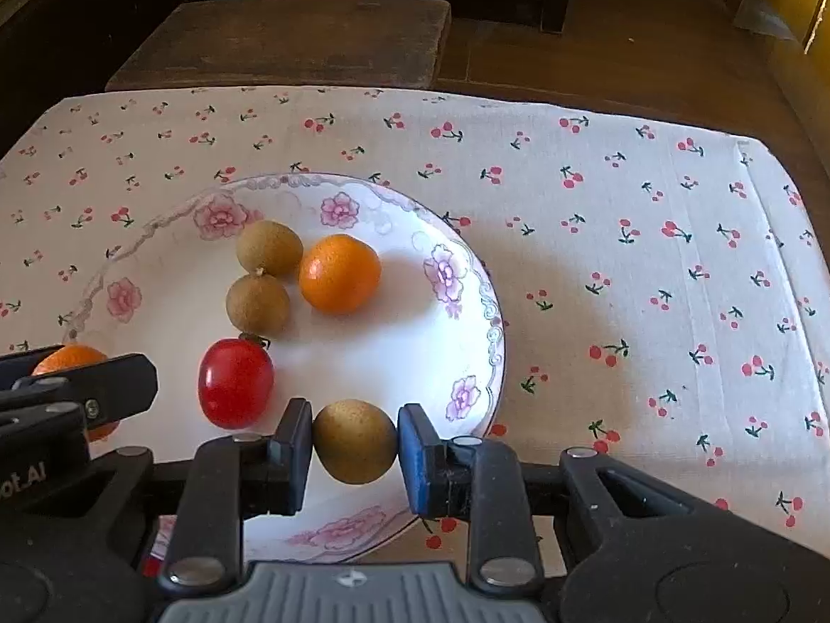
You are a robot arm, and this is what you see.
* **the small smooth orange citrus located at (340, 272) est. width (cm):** 3.5
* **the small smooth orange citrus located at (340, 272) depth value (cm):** 21.9
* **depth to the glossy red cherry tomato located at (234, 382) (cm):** 19.6
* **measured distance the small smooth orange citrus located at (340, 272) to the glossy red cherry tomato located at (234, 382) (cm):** 6.2
